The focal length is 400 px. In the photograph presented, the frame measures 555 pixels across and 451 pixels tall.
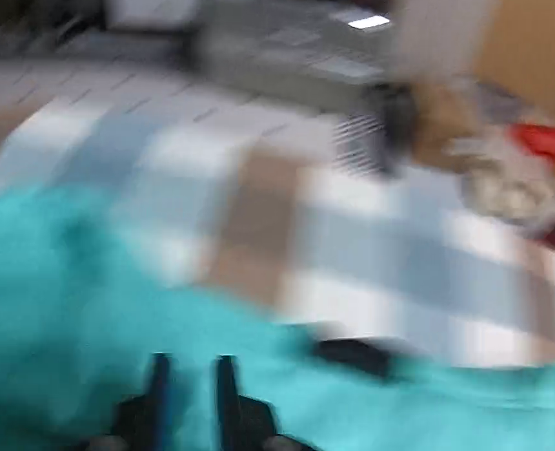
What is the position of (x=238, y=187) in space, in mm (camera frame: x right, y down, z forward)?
(-22, -22, 232)

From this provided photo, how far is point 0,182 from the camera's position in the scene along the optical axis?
20.0 cm

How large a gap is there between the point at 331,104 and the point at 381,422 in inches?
33.29

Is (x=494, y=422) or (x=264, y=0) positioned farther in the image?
(x=264, y=0)

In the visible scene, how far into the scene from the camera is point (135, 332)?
0.140 meters

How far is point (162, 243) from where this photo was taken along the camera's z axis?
0.196 m

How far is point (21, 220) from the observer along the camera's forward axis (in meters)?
0.155

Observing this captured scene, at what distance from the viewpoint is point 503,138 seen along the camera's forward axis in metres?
1.148

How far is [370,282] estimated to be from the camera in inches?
8.13

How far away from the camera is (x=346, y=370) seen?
0.161 m

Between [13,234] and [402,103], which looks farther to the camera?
[402,103]

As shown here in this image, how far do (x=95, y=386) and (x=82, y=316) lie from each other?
1.12 inches

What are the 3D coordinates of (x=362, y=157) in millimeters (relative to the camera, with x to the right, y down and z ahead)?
(201, -158, 907)

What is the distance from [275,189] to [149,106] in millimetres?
768

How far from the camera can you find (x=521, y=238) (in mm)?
261

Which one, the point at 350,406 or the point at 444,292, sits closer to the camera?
the point at 350,406

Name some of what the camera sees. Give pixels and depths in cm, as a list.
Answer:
- checked blanket [312, 229]: 22.2 cm
- teal garment [28, 346]: 12.8 cm
